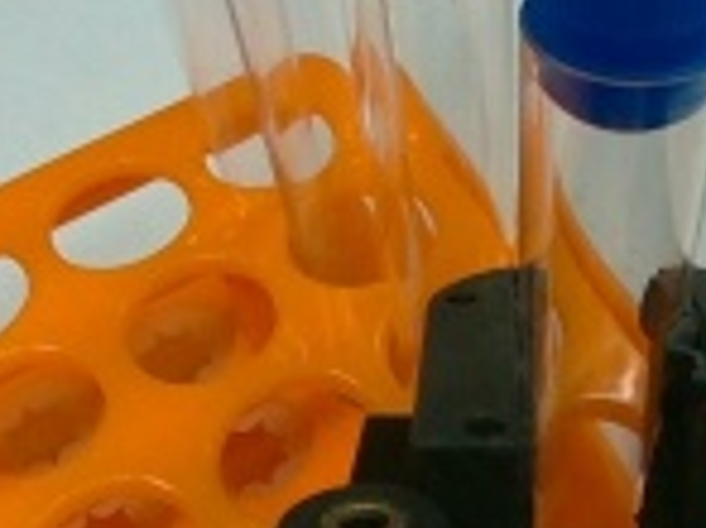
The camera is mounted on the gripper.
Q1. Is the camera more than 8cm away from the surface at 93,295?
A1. yes

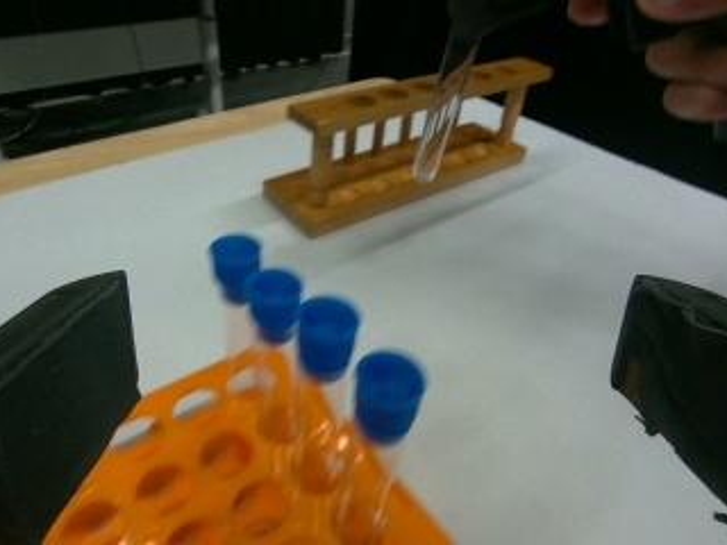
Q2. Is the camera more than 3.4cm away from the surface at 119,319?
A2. yes

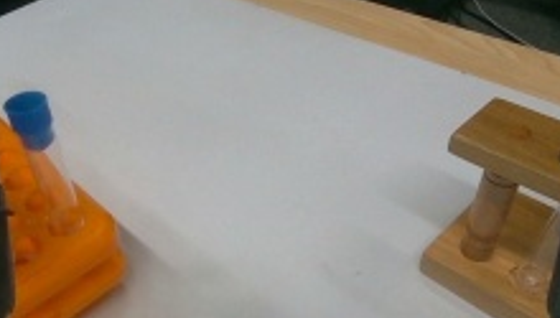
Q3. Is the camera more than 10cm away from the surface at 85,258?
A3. yes

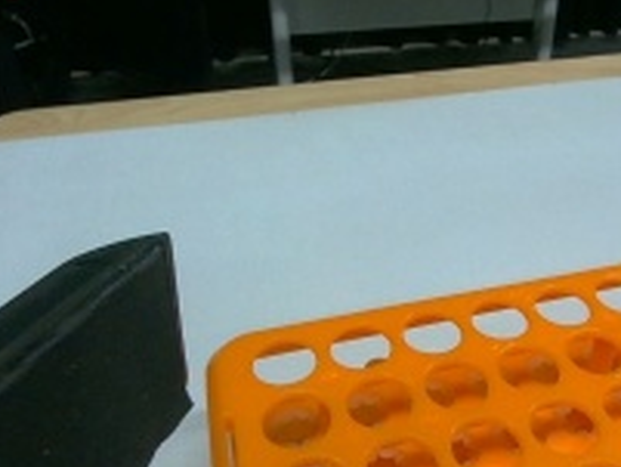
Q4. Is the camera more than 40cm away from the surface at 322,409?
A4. no

